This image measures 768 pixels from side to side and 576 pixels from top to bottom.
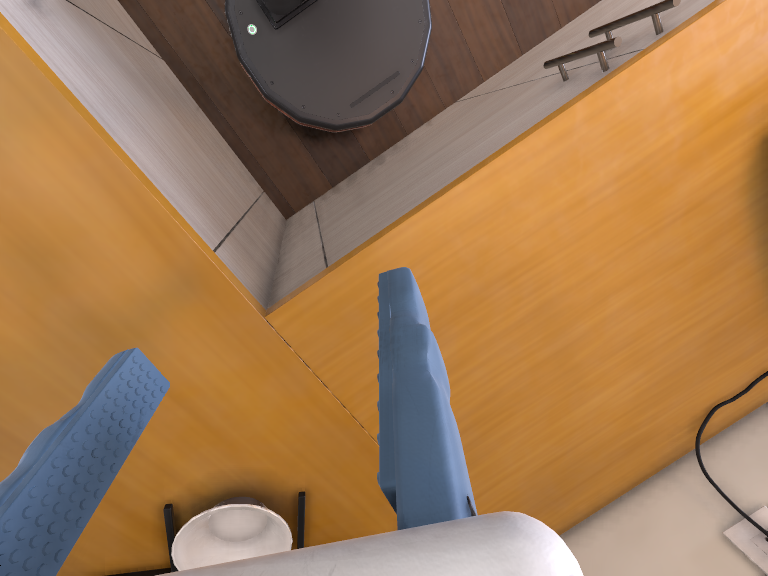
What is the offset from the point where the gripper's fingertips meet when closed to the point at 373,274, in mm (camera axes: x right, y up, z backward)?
(-14, 20, -330)

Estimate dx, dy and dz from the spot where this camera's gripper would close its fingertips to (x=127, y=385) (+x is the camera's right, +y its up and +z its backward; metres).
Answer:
(-0.093, -0.031, -0.001)

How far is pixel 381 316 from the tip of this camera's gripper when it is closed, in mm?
28

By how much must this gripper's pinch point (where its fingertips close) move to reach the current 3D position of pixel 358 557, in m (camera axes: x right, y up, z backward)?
(-0.004, -0.031, 0.087)

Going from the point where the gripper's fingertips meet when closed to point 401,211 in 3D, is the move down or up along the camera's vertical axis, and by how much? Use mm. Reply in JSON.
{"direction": "up", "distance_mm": 115}

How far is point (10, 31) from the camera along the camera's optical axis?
335 millimetres

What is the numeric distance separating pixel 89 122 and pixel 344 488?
1.794 feet

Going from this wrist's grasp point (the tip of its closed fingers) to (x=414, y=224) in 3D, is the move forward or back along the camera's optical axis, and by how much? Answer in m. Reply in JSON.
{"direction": "forward", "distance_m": 0.319}

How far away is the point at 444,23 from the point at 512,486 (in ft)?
4.177

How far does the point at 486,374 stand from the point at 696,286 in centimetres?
34.2

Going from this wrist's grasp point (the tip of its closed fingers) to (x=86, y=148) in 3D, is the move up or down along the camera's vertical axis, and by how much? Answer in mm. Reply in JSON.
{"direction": "up", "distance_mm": 136}

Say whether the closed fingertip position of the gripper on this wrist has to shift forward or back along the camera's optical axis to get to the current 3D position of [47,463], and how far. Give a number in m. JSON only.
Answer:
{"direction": "back", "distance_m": 0.030}

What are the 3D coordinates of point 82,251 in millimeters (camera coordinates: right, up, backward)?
(-310, 38, -396)

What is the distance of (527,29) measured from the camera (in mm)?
1243

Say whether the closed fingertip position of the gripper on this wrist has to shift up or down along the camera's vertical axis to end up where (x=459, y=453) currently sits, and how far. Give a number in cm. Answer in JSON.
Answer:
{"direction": "down", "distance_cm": 2.8}

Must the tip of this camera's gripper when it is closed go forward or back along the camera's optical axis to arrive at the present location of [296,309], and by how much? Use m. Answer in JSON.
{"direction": "forward", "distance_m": 0.326}

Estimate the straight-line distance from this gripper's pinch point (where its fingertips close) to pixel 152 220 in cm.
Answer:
36.3

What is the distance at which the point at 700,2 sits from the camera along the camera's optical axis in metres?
0.553

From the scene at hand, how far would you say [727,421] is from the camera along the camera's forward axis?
0.696 metres

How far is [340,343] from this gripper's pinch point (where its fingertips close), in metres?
0.364
